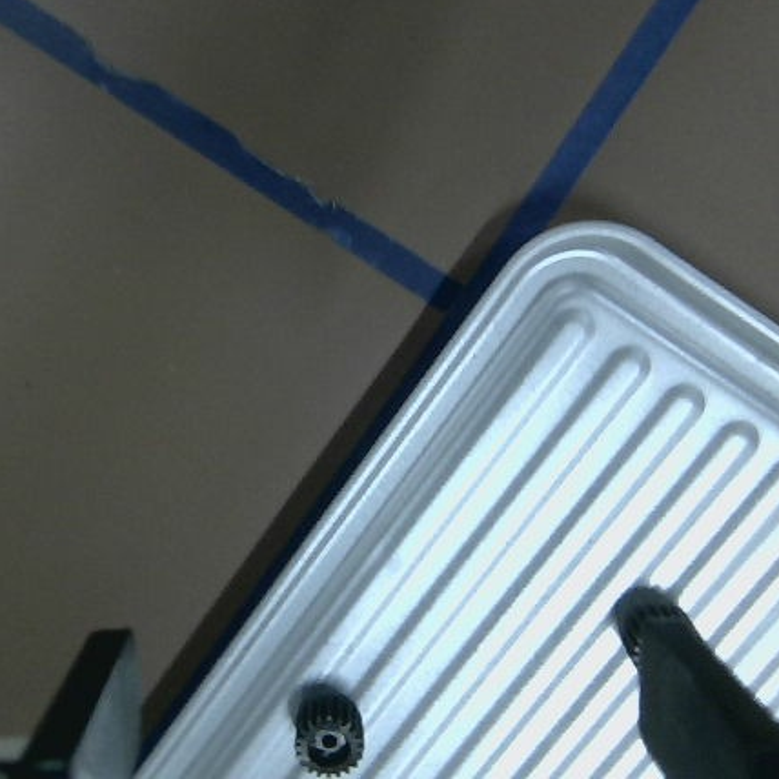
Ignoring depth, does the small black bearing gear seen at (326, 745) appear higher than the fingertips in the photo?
no

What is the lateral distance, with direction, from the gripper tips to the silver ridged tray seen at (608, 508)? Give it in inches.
right by 3.0in

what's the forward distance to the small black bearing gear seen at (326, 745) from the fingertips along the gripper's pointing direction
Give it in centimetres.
approximately 9.8cm

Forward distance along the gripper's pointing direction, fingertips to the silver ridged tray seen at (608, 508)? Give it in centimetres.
approximately 9.8cm

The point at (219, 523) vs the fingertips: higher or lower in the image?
higher

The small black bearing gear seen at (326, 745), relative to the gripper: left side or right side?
left

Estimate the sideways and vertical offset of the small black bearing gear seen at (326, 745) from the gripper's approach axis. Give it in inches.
left by 0.4in; down by 3.2in

